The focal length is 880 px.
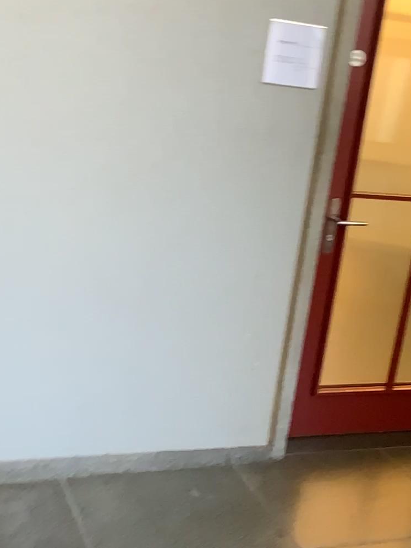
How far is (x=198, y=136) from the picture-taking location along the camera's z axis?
3112 mm

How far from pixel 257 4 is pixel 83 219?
3.11ft

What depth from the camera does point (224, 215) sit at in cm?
323

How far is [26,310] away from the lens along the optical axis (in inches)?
121

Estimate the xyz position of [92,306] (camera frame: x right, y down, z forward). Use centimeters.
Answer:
(-40, 12, 316)

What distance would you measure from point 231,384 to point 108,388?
1.65 ft

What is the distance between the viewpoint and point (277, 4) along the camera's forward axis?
3075mm

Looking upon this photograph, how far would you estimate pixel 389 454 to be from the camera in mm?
3781

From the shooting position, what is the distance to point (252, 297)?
3384 millimetres

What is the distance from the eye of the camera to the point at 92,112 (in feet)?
9.71

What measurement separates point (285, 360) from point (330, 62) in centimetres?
116

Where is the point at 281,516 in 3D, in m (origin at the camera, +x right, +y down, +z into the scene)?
(0.28, 0.89, 3.16)

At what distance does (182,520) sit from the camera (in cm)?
306

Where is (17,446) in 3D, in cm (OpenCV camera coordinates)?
(-68, 63, 321)

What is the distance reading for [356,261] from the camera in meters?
3.68
